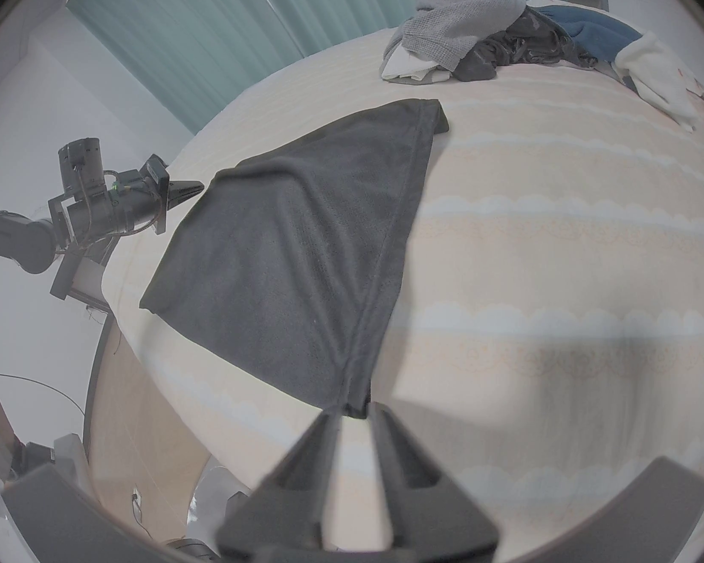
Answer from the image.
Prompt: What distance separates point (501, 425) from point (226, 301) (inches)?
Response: 9.2

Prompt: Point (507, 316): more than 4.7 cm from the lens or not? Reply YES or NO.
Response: YES

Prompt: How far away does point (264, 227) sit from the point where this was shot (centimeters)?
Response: 21.3

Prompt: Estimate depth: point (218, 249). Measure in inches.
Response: 9.4

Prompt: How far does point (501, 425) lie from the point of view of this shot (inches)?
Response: 3.0

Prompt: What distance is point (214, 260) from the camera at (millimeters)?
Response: 235

